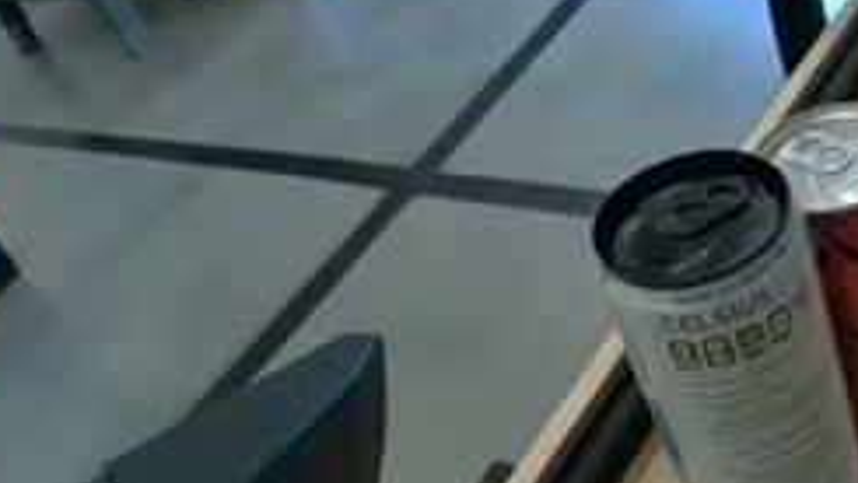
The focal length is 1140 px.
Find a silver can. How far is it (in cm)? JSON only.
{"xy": [712, 288], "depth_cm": 28.0}
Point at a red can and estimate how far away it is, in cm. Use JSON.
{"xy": [852, 155], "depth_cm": 35.4}
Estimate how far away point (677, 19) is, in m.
2.442
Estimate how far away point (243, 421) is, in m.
0.084
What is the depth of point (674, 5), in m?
2.489
